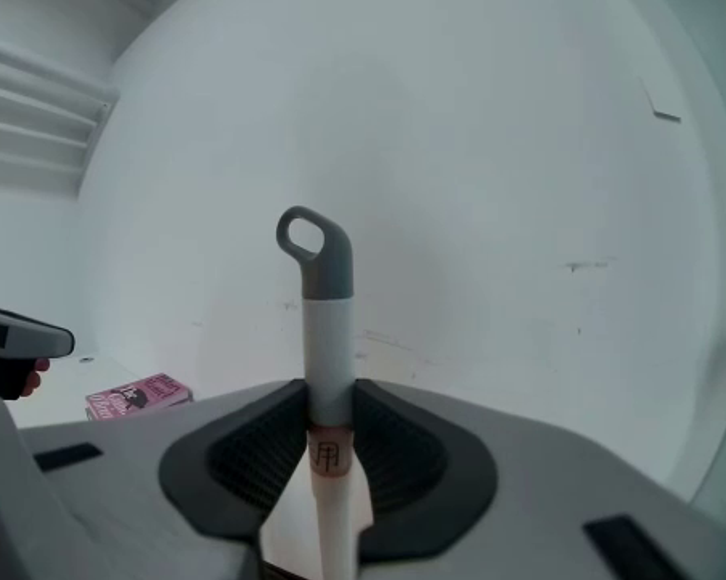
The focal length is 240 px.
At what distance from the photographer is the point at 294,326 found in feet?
1.464

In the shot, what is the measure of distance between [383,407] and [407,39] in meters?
0.579

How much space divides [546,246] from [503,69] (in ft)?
1.025

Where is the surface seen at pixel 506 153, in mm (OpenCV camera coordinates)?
(233, -205, 324)

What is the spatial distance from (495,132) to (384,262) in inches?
11.06

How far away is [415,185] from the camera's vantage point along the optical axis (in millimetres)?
366

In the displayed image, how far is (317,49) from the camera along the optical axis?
1.212ft

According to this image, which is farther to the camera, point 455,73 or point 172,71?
point 172,71

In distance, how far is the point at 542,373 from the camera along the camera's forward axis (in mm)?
348

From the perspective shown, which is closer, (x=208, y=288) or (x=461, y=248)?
(x=461, y=248)

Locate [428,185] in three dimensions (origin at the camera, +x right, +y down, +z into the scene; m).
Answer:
(0.107, -0.162, 0.361)

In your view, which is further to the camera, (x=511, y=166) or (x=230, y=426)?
(x=511, y=166)

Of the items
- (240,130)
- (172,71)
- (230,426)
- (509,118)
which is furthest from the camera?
(172,71)

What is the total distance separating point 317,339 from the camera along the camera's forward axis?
0.098m

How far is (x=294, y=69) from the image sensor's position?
38.7 cm

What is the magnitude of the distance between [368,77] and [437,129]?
17.3 centimetres

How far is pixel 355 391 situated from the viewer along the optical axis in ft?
0.339

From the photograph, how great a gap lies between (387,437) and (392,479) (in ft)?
0.056

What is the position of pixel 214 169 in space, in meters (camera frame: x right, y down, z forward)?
(-0.350, -0.282, 0.464)

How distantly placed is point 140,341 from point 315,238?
73.3 centimetres

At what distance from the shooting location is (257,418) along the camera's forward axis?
0.072 metres

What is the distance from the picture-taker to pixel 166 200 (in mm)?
520

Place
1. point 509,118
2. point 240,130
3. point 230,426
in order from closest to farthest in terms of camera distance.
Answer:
1. point 230,426
2. point 509,118
3. point 240,130
